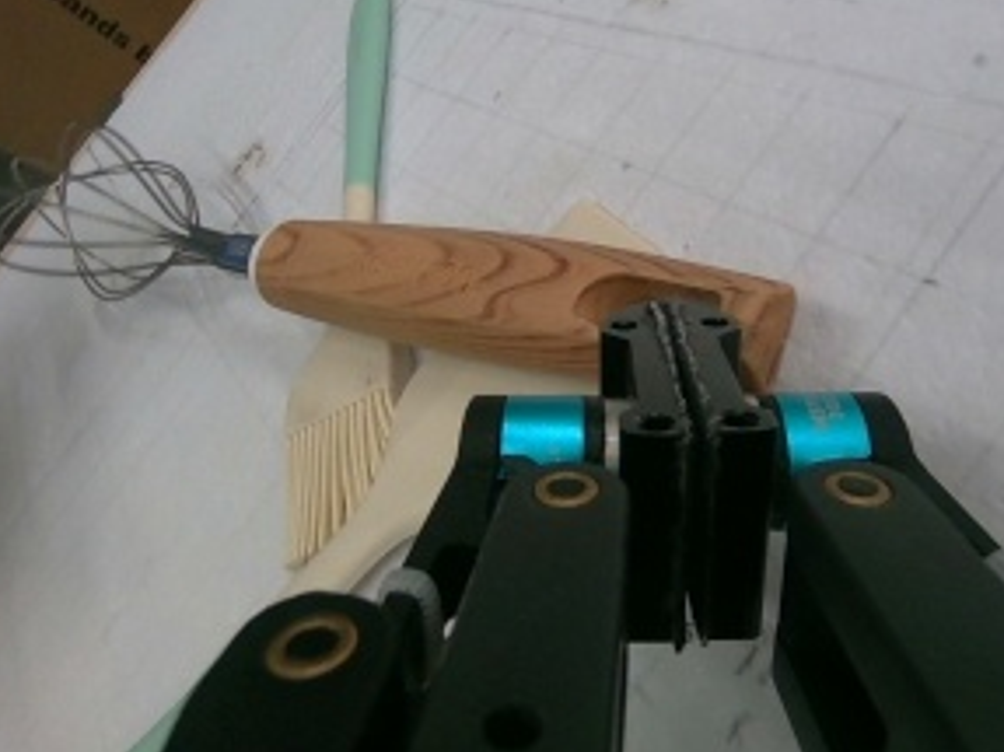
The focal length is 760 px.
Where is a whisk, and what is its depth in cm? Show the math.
Pixel: (117, 208)
Endpoints: (89, 288), (167, 164)
Apparent size = √((167 - 89)² + (288 - 164)²) = 146 px
Real size ≈ 5.8 cm
Distance = focal length × real size / apparent size = 760 × 5.8 / 146 = 30.2 cm
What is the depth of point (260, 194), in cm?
24.5
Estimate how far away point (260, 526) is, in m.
0.169
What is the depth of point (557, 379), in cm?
12.2
